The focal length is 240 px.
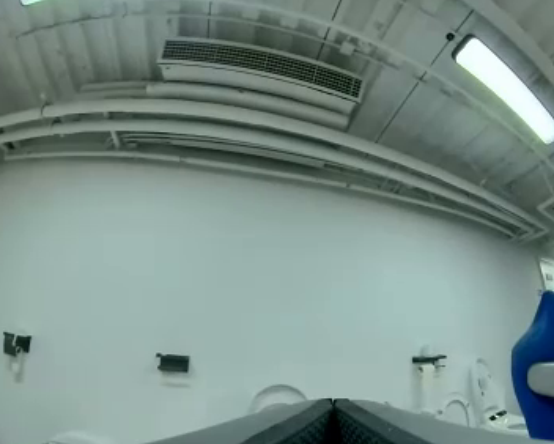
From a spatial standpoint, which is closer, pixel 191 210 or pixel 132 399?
pixel 132 399

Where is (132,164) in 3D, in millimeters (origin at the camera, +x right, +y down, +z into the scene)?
(-1267, -543, 2075)

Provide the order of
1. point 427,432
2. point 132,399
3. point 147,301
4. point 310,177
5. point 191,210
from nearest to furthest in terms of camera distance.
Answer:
point 427,432 < point 132,399 < point 147,301 < point 191,210 < point 310,177

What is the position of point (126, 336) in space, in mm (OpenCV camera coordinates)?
(-997, 663, 1336)

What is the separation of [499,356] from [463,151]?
7.452 feet

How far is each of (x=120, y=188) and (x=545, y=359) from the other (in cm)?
240.8

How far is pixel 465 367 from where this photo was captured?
142.9cm

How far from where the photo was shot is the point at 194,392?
1.198 meters

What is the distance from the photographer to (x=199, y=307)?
1496 millimetres

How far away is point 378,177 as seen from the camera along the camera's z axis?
7.365 feet

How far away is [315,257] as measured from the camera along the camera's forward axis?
182.2cm

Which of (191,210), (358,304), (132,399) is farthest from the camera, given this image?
(191,210)

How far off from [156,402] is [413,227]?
2610 mm

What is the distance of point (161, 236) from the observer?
1.744m

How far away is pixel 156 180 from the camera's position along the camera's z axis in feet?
6.599

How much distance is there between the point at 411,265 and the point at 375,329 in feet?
2.514

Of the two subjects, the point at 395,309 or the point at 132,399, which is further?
the point at 395,309

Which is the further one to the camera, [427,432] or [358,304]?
[358,304]

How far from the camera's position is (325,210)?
2.096 metres

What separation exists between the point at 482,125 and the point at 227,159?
2.359 metres

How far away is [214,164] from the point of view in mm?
2068

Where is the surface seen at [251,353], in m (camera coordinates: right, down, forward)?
(-0.194, 0.817, 1.370)

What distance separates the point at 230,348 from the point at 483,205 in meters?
2.944
